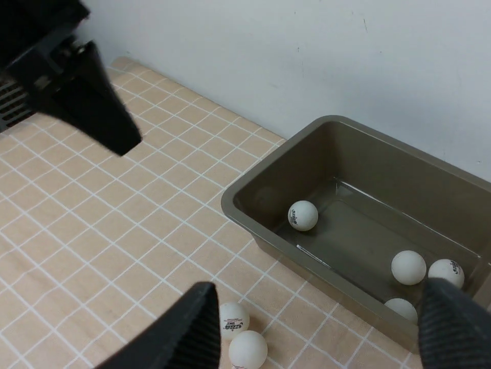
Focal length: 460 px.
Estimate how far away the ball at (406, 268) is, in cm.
52.6
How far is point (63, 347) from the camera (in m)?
0.508
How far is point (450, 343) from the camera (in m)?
0.098
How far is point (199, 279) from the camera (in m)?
0.569
